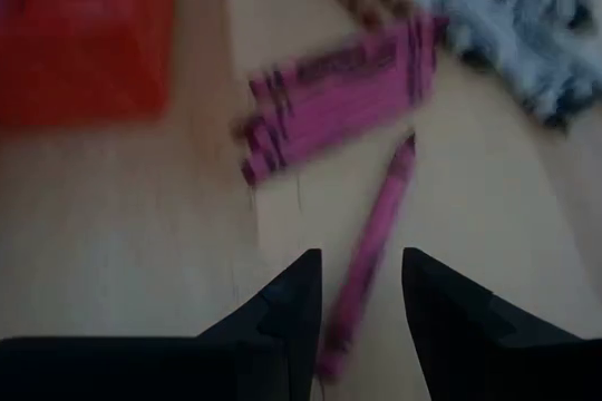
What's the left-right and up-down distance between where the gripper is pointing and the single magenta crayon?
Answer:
0.4 cm to the right / 0.0 cm up.
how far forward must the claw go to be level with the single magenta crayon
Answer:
1.1 cm.
